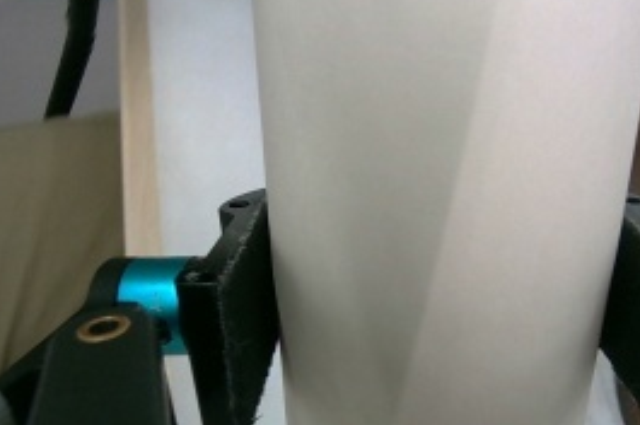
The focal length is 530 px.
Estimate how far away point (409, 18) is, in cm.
5.9
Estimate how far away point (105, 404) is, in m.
0.06
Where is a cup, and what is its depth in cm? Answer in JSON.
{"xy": [445, 242], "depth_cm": 6.9}
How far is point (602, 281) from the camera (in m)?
0.08
